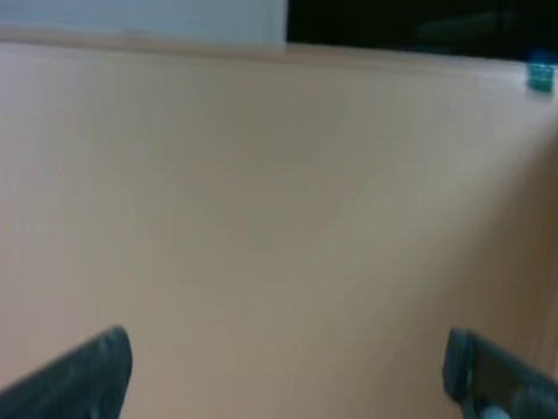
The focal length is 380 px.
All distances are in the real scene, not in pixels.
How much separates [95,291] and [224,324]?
0.247 m

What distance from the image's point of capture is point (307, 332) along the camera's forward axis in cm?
71.7

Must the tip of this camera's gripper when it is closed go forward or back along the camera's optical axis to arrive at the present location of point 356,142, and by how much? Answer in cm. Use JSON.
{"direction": "forward", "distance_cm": 53.4}

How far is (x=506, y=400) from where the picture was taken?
2.81 inches

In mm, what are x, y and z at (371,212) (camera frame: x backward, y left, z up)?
(-657, -163, -5)

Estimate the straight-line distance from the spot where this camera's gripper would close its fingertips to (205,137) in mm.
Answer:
577

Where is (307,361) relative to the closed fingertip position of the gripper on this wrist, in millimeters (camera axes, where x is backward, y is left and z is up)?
(-637, -53, -261)

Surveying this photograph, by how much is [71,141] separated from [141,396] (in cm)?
50.9

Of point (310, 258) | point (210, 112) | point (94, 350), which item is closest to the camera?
point (94, 350)

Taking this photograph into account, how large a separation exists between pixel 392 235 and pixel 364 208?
0.072 m

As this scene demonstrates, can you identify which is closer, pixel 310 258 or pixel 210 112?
pixel 210 112

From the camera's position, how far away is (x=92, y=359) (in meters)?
0.077

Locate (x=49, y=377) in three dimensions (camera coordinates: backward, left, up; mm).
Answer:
(-70, 42, -30)

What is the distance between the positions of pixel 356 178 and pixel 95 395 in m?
0.597

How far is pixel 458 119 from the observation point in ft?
2.020

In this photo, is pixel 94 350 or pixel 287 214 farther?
pixel 287 214

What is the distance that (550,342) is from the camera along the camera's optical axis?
27.23 inches

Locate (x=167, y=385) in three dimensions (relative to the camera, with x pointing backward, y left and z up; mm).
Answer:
(-754, 219, -349)

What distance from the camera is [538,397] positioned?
63 millimetres

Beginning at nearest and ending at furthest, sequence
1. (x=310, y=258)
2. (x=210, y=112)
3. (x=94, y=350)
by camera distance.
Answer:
(x=94, y=350) < (x=210, y=112) < (x=310, y=258)

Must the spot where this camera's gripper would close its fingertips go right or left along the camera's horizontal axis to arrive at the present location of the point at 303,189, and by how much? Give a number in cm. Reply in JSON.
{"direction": "right", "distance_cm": 4.0}

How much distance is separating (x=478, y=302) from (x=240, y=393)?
496 millimetres

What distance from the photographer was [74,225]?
68.2cm

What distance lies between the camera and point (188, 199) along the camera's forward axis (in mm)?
663

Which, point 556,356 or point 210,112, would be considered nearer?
point 210,112

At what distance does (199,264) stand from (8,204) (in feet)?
1.147

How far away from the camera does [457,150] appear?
0.628 m
